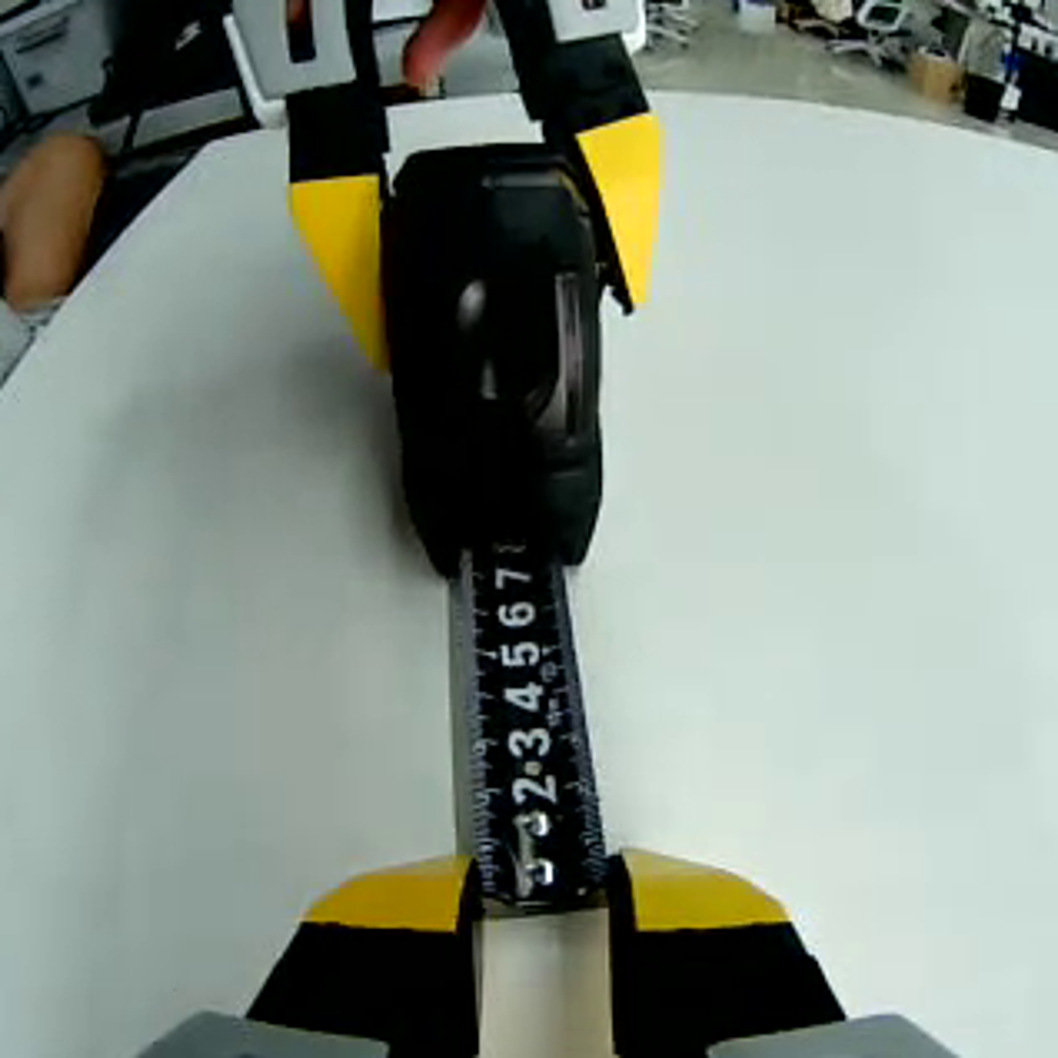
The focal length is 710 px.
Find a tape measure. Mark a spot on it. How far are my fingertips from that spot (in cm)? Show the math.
Where the fingertips would meet: at (546, 849), depth ~ 12.5 cm
Tape measure: at (517, 667), depth ~ 14.1 cm
Ahead = object depth - fingertip depth = 14.1 - 12.5 = 1.6 cm
Right of the fingertips ~ -0.6 cm
Down from the fingertips ~ -3.4 cm
Distance = sqrt(ahead**2 + right**2 + down**2) = sqrt(1.6**2 + (-0.6)**2 + (-3.4)**2) = 3.8 cm
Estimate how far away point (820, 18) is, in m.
3.868
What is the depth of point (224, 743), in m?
0.144
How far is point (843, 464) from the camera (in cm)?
19.3
